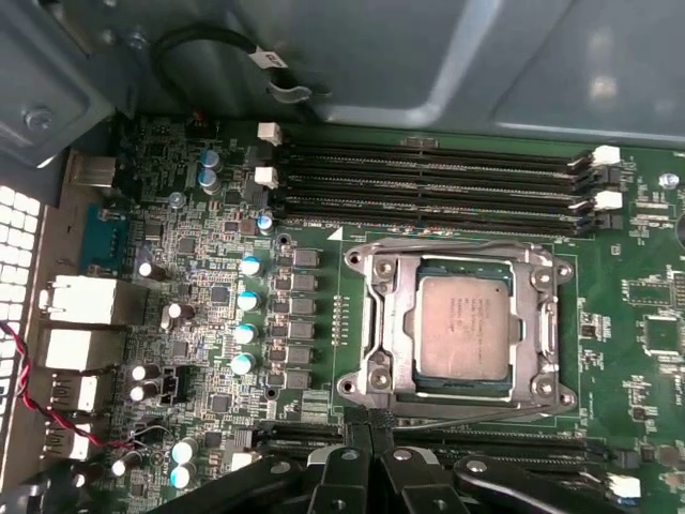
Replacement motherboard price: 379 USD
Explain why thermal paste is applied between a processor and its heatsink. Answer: It fills tiny air gaps so heat passes more easily from the processor to the heatsink.
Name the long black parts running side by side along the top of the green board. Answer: Memory (RAM) slots
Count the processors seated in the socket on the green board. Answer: There is one processor in the socket.
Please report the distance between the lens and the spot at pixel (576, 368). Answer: 18.4 centimeters
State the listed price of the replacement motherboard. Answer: 379 USD
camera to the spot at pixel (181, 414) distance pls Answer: 17.7 centimeters
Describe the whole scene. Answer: A green computer motherboard sits inside a grey metal case, with a processor held in a metal socket frame and black memory slots above and below it. Capacitors and other small components fill the left side of the board, next to the rear ports. Dark gripper fingers reach in from the bottom edge.
